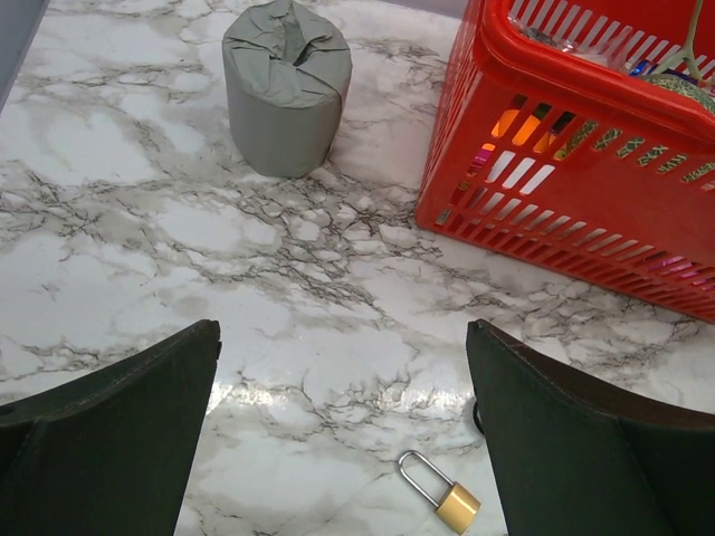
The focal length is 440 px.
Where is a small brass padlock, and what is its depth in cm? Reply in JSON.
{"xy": [458, 508], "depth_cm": 34.5}
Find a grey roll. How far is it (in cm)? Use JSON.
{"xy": [286, 56], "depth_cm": 35.9}
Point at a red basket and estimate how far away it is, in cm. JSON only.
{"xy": [601, 218], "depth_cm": 34.8}
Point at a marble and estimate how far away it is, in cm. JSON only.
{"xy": [140, 228], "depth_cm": 38.9}
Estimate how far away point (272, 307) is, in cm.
38.8
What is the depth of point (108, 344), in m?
0.349
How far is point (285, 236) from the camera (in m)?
0.416
